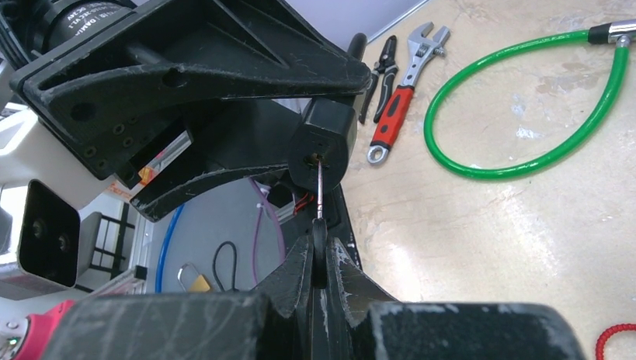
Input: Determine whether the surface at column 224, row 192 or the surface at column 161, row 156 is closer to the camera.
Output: The surface at column 161, row 156
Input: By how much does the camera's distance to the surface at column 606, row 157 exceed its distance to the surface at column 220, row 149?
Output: About 13.4cm
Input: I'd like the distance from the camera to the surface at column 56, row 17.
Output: About 15.8cm
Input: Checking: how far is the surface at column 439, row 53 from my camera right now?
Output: About 50.8cm
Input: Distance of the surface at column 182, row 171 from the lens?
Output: About 18.8cm
